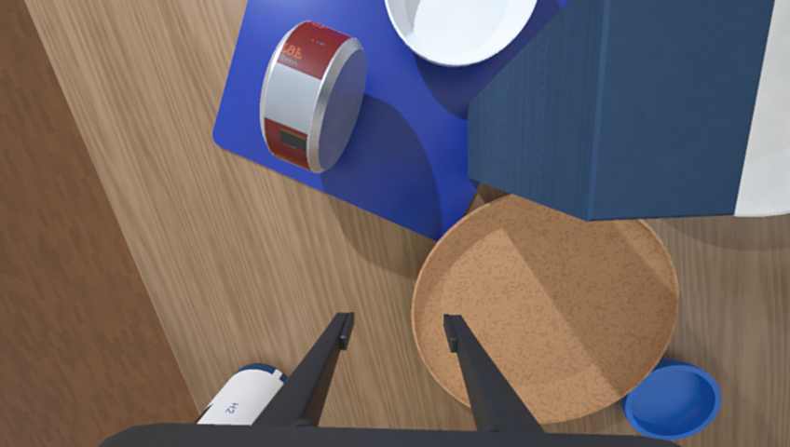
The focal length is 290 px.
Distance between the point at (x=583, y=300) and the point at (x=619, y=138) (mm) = 227
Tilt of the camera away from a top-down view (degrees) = 13
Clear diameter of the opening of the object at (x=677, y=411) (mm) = 67
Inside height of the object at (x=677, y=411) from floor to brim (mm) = 11
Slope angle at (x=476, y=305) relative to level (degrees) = 0
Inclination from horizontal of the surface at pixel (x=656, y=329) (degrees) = 38
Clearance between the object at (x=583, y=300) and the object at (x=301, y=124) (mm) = 98
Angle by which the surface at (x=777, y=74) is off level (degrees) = 0
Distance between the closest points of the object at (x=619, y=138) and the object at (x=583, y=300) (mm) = 12
